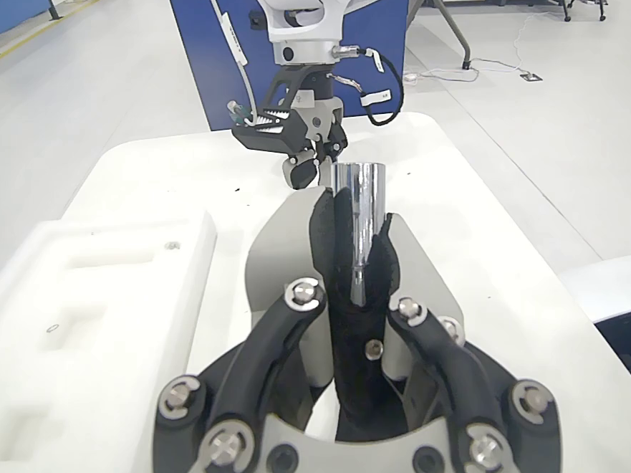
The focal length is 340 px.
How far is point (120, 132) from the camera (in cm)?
187.0
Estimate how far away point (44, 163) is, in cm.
167.4
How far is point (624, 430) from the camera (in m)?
0.256
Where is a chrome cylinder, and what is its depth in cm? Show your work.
Location: (357, 184)
Endpoints: (358, 163), (358, 305)
Size in the image = 305 - 163 = 142 px
True size ~ 5.2 cm
Depth = focal length * true size / size in the image = 340 * 5.2 / 142 = 12.5 cm
